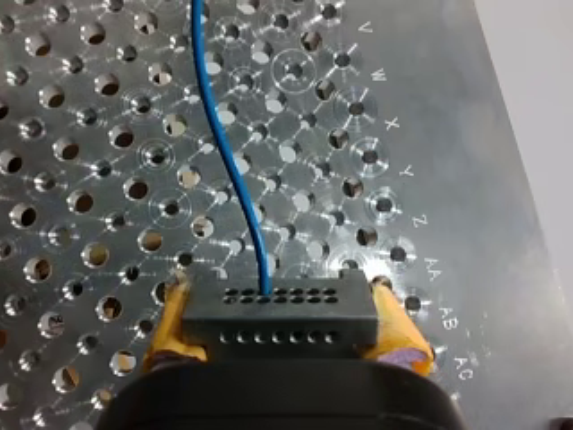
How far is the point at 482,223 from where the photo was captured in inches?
8.60

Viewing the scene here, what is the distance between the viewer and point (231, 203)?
7.97 inches

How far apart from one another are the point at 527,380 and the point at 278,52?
16.1 cm

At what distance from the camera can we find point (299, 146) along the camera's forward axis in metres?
0.210

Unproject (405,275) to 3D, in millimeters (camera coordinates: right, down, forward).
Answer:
(46, 23, 211)

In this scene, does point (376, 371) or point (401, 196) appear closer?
point (376, 371)

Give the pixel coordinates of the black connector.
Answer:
(282, 314)

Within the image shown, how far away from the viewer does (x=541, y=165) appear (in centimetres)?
23.5

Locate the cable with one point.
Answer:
(221, 137)

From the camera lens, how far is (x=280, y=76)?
0.211 metres

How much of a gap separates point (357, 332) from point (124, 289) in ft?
0.366

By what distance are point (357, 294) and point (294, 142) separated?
0.105 m

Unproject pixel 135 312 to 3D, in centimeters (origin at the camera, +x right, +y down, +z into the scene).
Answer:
(-5.5, 3.5, 19.3)

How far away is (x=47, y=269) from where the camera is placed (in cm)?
19.0

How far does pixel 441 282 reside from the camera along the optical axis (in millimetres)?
213

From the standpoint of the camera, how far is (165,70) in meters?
0.207

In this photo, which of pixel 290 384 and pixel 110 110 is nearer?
pixel 290 384

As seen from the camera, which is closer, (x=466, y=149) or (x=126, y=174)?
(x=126, y=174)

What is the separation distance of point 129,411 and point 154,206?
0.127 m
